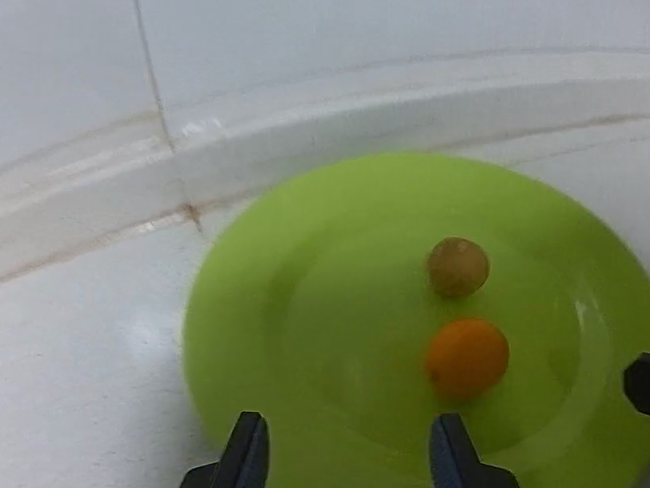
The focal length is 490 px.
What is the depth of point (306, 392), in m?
0.190
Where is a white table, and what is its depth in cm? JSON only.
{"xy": [50, 365], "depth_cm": 20.7}
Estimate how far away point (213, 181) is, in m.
0.267
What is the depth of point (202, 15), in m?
0.207
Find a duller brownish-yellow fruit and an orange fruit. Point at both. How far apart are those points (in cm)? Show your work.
Duller brownish-yellow fruit: at (456, 266), depth ~ 21.5 cm
Orange fruit: at (467, 359), depth ~ 17.1 cm
Offset in the image plane ~ 3.7 cm
Depth offset = 21.5 - 17.1 = 4.4 cm
Distance = sqrt(offset in the image plane**2 + depth offset**2) = sqrt(3.7**2 + 4.4**2) = 5.7 cm
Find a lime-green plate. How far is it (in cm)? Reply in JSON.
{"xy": [339, 478], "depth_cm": 16.1}
